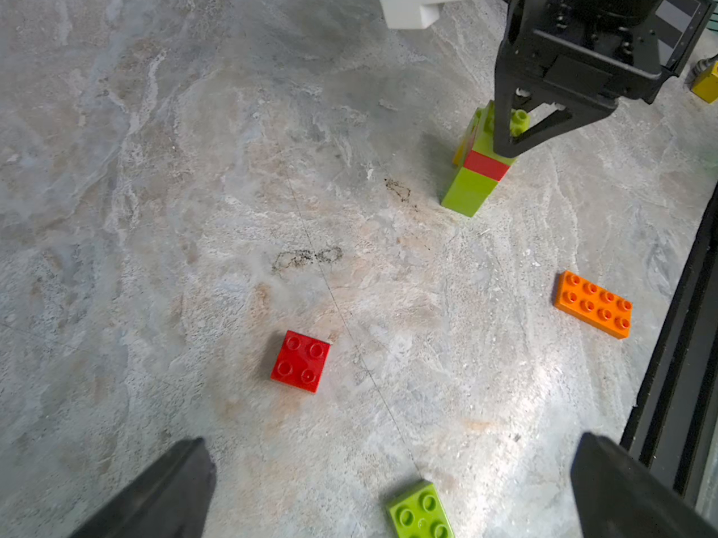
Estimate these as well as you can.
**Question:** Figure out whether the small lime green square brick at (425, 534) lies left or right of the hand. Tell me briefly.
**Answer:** Should be right.

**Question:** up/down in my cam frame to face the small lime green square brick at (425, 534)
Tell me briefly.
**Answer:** Head down to aim at the small lime green square brick at (425, 534).

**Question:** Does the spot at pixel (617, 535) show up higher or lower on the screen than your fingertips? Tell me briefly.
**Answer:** In the photo, the spot at pixel (617, 535) appears lower than the fingertips.

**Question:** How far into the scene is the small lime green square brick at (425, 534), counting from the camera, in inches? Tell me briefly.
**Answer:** That's 9.5 in.

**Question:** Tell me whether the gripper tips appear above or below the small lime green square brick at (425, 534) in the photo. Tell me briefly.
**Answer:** The gripper tips appear above the small lime green square brick at (425, 534) in the photo.

